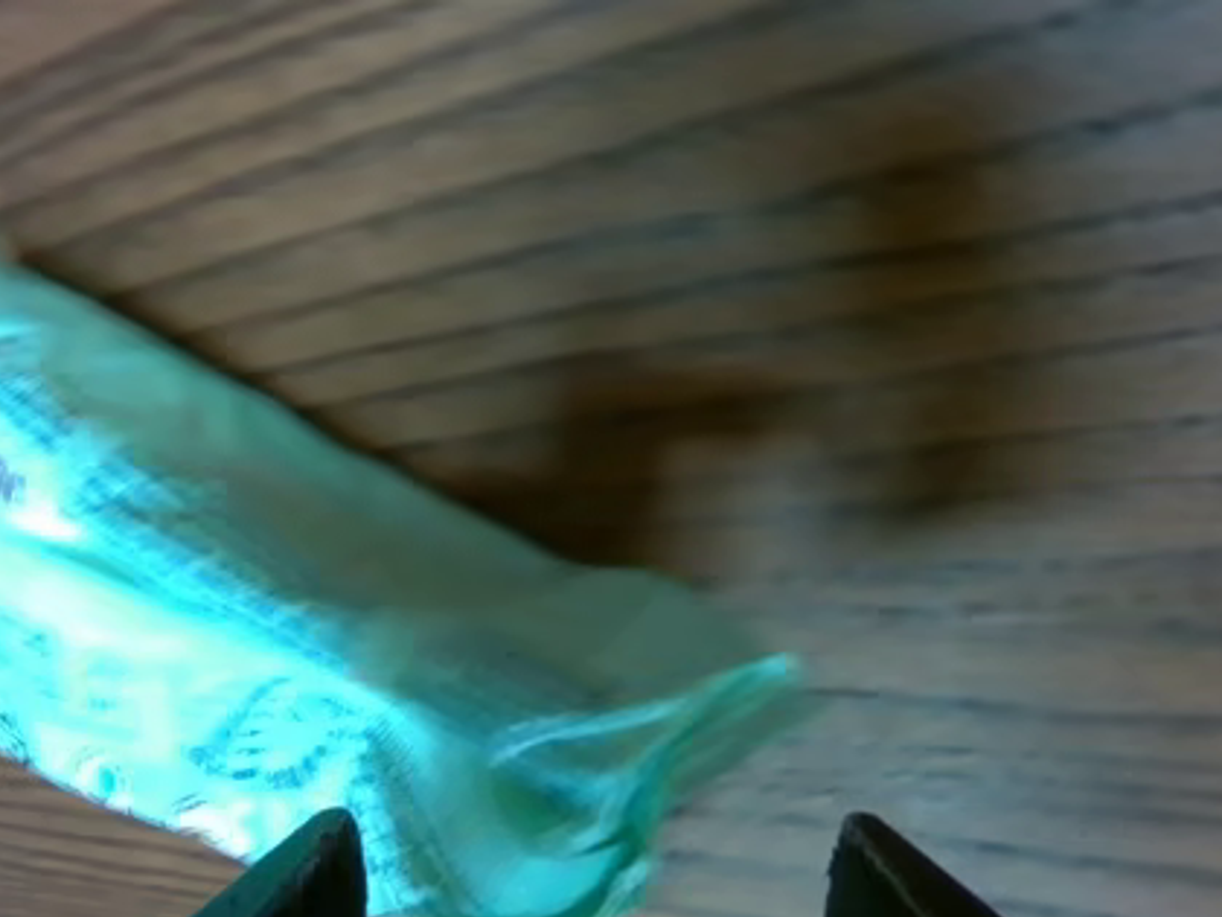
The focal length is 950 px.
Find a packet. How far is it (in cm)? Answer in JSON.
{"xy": [251, 685], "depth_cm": 12.0}
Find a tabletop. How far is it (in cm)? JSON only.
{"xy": [1124, 347], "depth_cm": 10.1}
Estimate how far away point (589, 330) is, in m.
0.116
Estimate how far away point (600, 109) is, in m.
0.107
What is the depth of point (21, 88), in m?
0.125
